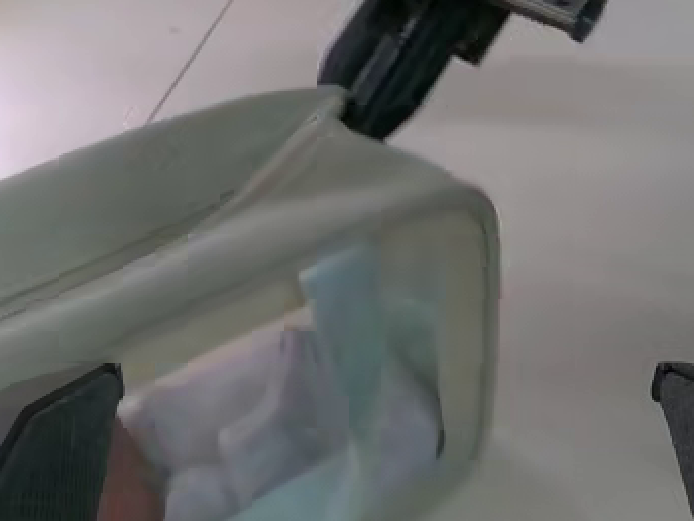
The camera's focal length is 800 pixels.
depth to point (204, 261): 20 centimeters.
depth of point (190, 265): 19 centimeters.
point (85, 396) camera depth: 9 centimeters.
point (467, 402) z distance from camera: 30 centimeters.
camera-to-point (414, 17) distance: 28 centimeters.
